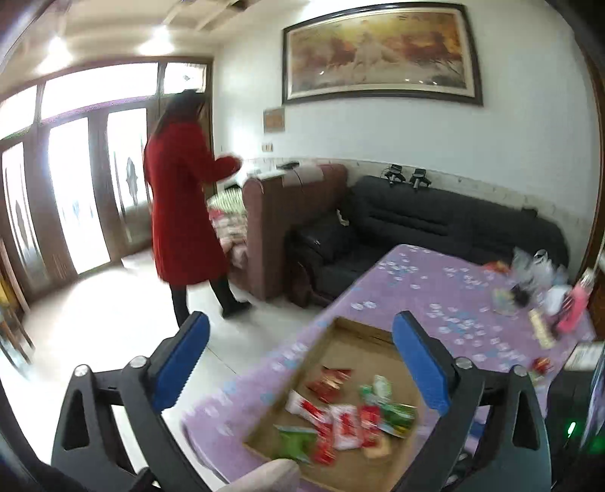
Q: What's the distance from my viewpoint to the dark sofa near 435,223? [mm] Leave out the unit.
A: 1410
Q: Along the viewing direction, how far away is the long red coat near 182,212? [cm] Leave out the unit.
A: 89.5
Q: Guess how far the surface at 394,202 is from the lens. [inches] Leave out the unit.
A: 61.4
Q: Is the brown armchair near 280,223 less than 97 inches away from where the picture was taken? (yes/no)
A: yes
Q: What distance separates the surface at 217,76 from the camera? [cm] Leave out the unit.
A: 241.8
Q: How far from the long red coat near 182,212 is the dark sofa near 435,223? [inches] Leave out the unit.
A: 60.0
